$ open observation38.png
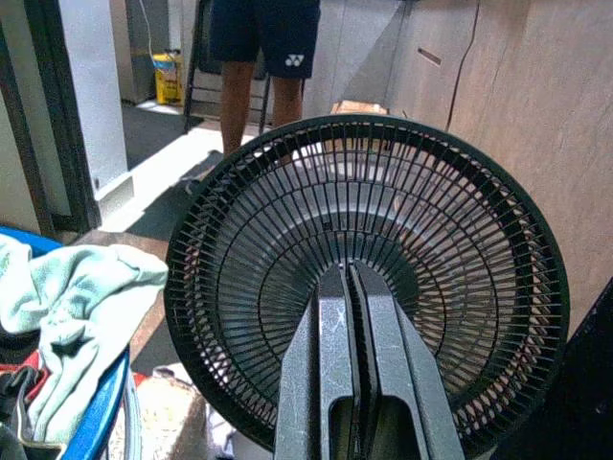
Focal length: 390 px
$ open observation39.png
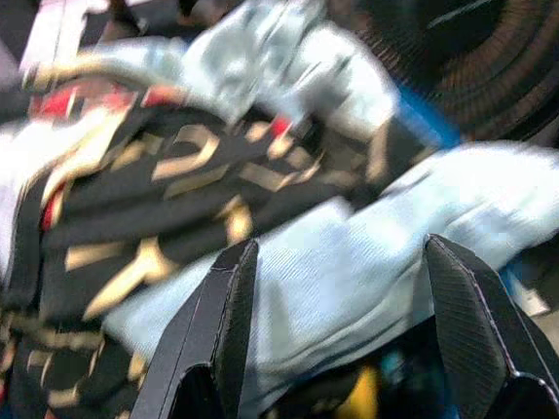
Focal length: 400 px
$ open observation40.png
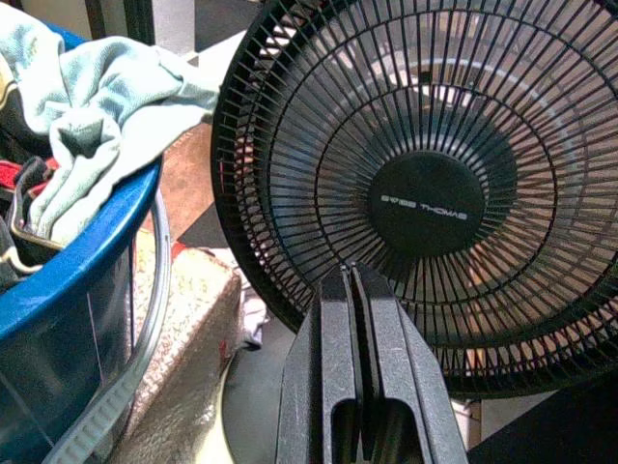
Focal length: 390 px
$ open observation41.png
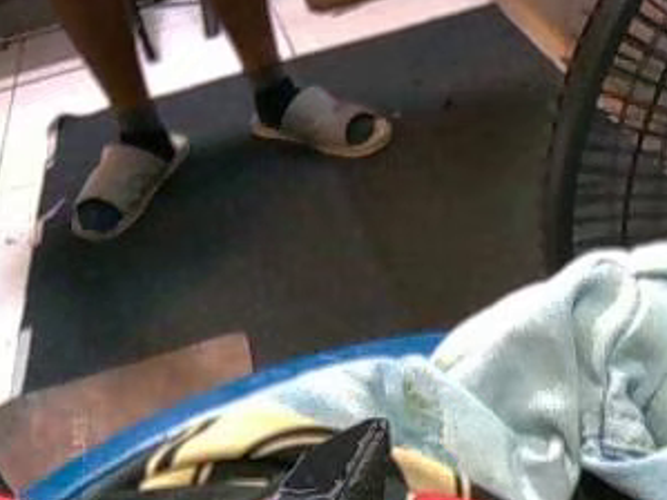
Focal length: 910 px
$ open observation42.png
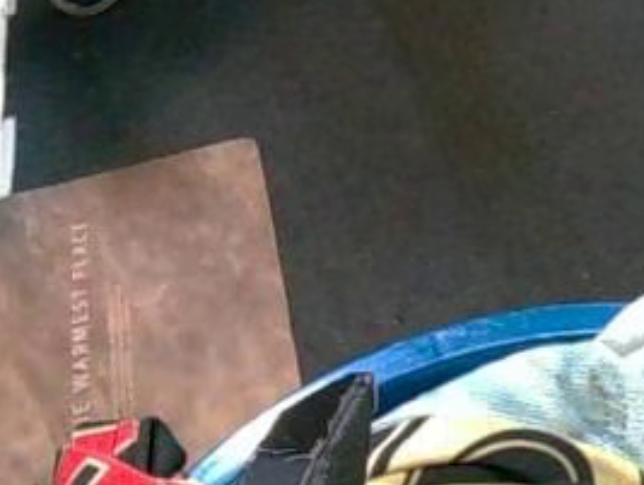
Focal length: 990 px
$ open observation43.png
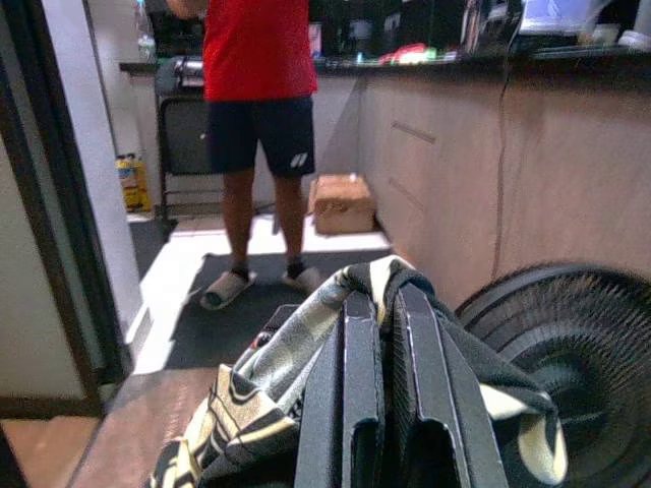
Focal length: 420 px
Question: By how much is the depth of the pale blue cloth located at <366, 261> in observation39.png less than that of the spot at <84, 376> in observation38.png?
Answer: 9.2 cm.

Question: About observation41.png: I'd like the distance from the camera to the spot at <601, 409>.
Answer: Roughly 24.5 cm.

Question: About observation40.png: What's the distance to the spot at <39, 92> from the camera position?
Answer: Roughly 20.7 cm.

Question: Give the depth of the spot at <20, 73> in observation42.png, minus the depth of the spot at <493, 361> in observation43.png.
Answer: 116.2 cm.

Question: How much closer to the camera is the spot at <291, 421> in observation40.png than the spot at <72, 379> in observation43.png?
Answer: 89.0 cm.

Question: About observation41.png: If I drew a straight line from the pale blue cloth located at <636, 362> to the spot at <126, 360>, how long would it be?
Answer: Roughly 93.9 cm.

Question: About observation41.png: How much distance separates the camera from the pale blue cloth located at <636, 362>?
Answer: Roughly 24.4 cm.

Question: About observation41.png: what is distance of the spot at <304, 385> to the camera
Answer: Roughly 24.6 cm.

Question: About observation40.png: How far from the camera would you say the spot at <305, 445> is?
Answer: Roughly 6.2 cm.

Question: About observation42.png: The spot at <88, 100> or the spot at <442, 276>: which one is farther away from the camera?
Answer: The spot at <88, 100>.

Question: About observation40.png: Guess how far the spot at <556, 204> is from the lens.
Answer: Roughly 24.6 cm.

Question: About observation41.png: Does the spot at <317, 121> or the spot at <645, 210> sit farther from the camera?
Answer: The spot at <317, 121>.

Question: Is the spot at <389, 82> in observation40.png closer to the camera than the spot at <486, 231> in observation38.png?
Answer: Yes.

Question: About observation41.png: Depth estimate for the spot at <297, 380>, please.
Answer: Roughly 25.1 cm.

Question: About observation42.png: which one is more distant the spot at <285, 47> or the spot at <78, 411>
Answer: The spot at <285, 47>.

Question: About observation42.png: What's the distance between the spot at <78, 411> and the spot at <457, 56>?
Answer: Roughly 55.6 cm.

